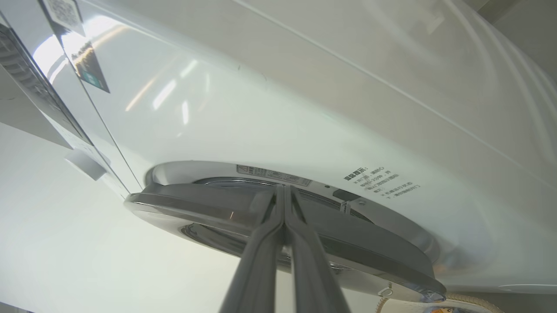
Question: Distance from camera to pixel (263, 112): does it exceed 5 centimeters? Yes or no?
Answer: yes

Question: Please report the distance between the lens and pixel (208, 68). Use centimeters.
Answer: 8.3 centimeters

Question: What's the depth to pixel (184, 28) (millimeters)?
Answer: 79 millimeters

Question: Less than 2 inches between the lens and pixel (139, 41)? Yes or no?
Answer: no

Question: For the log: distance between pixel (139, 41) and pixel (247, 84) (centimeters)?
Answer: 4.6 centimeters

